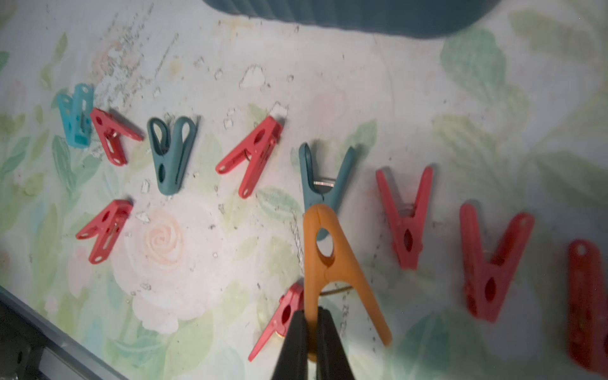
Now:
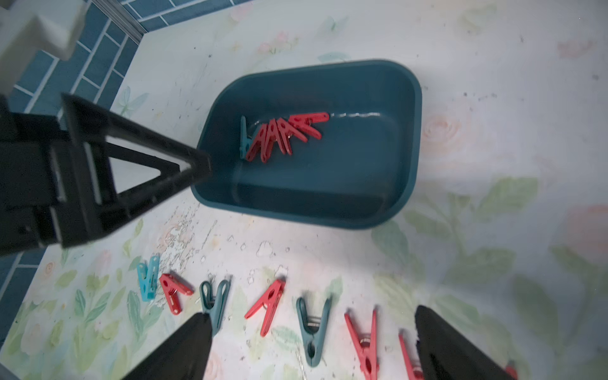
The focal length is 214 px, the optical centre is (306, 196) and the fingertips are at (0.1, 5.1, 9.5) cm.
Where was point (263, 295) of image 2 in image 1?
[246, 139]
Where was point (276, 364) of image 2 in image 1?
[260, 237]
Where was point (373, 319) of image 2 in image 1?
[422, 184]
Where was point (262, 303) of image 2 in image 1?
[244, 151]
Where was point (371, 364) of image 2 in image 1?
[412, 240]
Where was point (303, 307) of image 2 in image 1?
[309, 160]
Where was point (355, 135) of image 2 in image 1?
out of view
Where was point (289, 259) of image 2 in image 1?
[292, 94]
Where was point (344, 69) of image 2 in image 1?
out of view
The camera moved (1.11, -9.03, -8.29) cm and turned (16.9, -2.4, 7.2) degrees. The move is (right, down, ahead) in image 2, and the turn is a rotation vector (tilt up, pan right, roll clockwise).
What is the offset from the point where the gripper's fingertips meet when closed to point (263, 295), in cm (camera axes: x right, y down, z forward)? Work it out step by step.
Same point in image 1: (246, 139)
Lens distortion: small, but non-square pixels can throw off triangulation
Estimated depth ≈ 23.8 cm
Right of the camera ≈ -4.8 cm
Down from the camera ≈ 10.3 cm
From the fingertips = (right, down, depth) - fingertips = (-4.8, 10.3, 23.8) - (0.1, 5.1, 9.5) = (-4.9, 5.2, 14.3) cm
Between the fingers? no
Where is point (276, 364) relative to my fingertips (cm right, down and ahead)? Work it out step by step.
Same point in image 1: (260, 237)
Lens distortion: small, but non-square pixels can throw off triangulation
Estimated depth ≈ 22.4 cm
Right of the camera ≈ -3.2 cm
Down from the camera ≈ 16.5 cm
From the fingertips = (right, down, depth) - fingertips = (-3.2, 16.5, 22.4) - (0.1, 5.1, 9.5) = (-3.3, 11.4, 12.9) cm
Between the fingers? no
